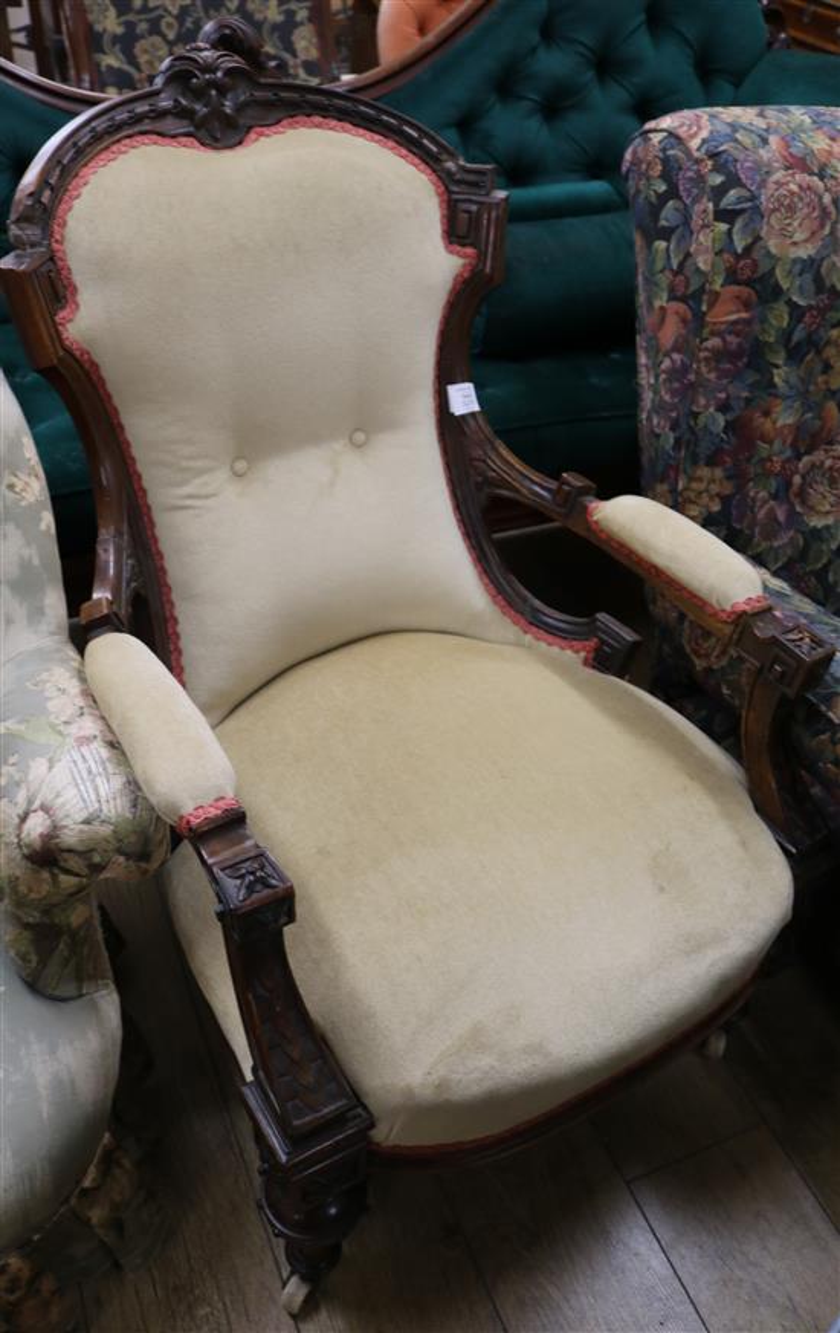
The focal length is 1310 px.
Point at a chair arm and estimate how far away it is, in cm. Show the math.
Location: (240, 898)
Edge pixels: (126, 636), (359, 1159)
Span in pixels = √((359 - 126)² + (1159 - 636)²) = 573 px
True span ≈ 48.2 cm
Depth = focal length × true span / span in pixels = 1310 × 48.2 / 573 = 110.2 cm
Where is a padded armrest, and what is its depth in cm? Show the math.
Location: (159, 729)
Edge pixels: (100, 635), (208, 812)
Span in pixels = √((208 - 100)² + (812 - 635)²) = 207 px
True span ≈ 17.5 cm
Depth = focal length × true span / span in pixels = 1310 × 17.5 / 207 = 110.7 cm
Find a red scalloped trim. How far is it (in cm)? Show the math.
Location: (115, 415)
Edge pixels: (110, 149), (587, 662)
Span in pixels = √((587 - 110)² + (662 - 149)²) = 700 px
True span ≈ 67.7 cm
Depth = focal length × true span / span in pixels = 1310 × 67.7 / 700 = 126.7 cm
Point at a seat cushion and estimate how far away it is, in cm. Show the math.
Location: (492, 876)
Edge pixels: (180, 849), (767, 945)
Span in pixels = √((767 - 180)² + (945 - 849)²) = 595 px
True span ≈ 56.1 cm
Depth = focal length × true span / span in pixels = 1310 × 56.1 / 595 = 123.5 cm
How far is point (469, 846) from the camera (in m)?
1.24
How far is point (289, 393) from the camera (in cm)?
138.7
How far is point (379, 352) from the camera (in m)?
1.43
